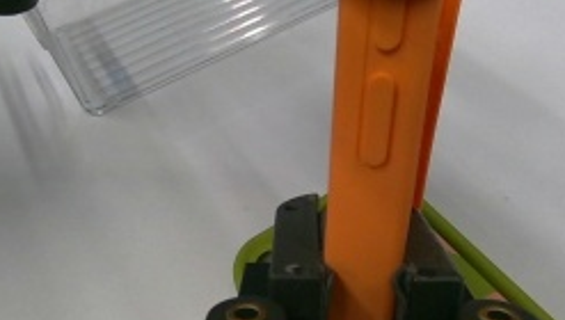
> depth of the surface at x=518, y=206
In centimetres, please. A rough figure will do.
Looks like 19 centimetres.
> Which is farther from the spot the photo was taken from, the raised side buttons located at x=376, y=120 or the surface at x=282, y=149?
Probably the surface at x=282, y=149.
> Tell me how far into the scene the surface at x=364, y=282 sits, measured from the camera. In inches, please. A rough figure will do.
Roughly 3 inches from the viewpoint.
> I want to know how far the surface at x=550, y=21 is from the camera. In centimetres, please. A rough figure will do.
Somewhere near 26 centimetres.
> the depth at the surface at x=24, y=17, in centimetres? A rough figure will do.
Its depth is about 33 centimetres.
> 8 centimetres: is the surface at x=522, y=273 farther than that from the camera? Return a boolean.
true
